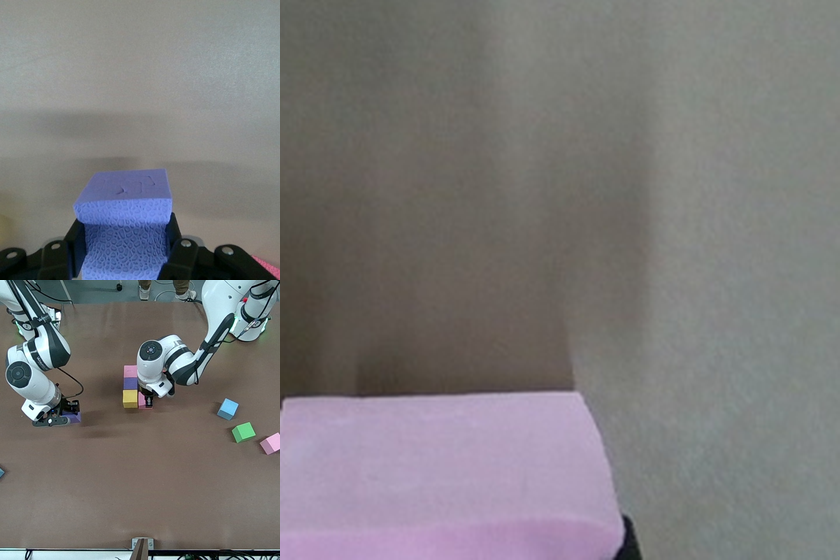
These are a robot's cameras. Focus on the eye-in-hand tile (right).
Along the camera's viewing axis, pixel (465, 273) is 7.4 inches out.
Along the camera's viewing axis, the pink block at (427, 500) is 5.6 inches out.
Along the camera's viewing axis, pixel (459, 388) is 7.6 inches out.
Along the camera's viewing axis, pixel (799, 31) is 7.2 inches out.
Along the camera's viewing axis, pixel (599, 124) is 7.2 inches out.
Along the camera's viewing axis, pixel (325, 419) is 6.5 inches out.
